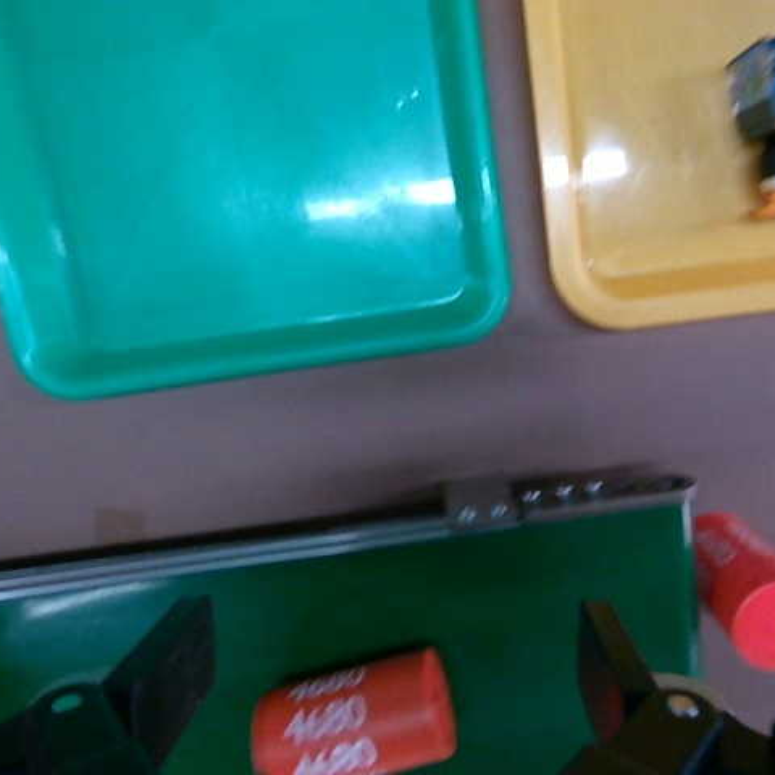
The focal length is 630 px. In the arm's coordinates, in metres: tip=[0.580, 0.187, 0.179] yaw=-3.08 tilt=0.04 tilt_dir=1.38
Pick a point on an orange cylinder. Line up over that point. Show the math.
Orange cylinder: pixel (380, 717)
Going straight down, the gripper lands at: (423, 447)
Error right in the picture: about -0.018 m
Error up in the picture: about -0.097 m
Picture right, in the arm's axes = (cos(yaw), sin(yaw)) = (cos(-3.08), sin(-3.08)) = (-0.998, -0.062)
Picture up, in the arm's axes = (-sin(yaw), cos(yaw)) = (0.062, -0.998)
Move = error right * picture right + error up * picture up = -0.018 * (-0.998, -0.062) + (-0.097) * (0.062, -0.998) = (0.012, 0.098) m
Goal = tip + move = (0.580, 0.187) + (0.012, 0.098) = (0.592, 0.285) m
Distance to move = sqrt(0.012^2 + 0.098^2) = 0.099 m
Lined up before moving (within 0.02 m)? 0.099 >= 0.02, so no
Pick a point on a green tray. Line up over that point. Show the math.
Green tray: pixel (222, 189)
Going straight down, the gripper lands at: (423, 447)
Error right in the picture: about -0.101 m
Error up in the picture: about 0.138 m
Picture right, in the arm's axes = (cos(yaw), sin(yaw)) = (cos(-3.08), sin(-3.08)) = (-0.998, -0.062)
Picture up, in the arm's axes = (-sin(yaw), cos(yaw)) = (0.062, -0.998)
Move = error right * picture right + error up * picture up = -0.101 * (-0.998, -0.062) + 0.138 * (0.062, -0.998) = (0.109, -0.131) m
Goal = tip + move = (0.580, 0.187) + (0.109, -0.131) = (0.689, 0.056) m
Distance to move = sqrt(0.109^2 + (-0.131)^2) = 0.170 m
Lined up before moving (within 0.02 m)? 0.170 >= 0.02, so no
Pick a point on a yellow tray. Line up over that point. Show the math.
Yellow tray: pixel (649, 165)
Going straight down, the gripper lands at: (423, 447)
Error right in the picture: about 0.119 m
Error up in the picture: about 0.148 m
Picture right, in the arm's axes = (cos(yaw), sin(yaw)) = (cos(-3.08), sin(-3.08)) = (-0.998, -0.062)
Picture up, in the arm's axes = (-sin(yaw), cos(yaw)) = (0.062, -0.998)
Move = error right * picture right + error up * picture up = 0.119 * (-0.998, -0.062) + 0.148 * (0.062, -0.998) = (-0.110, -0.155) m
Goal = tip + move = (0.580, 0.187) + (-0.110, -0.155) = (0.470, 0.032) m
Distance to move = sqrt((-0.110)^2 + (-0.155)^2) = 0.190 m
Lined up before moving (within 0.02 m)? 0.190 >= 0.02, so no
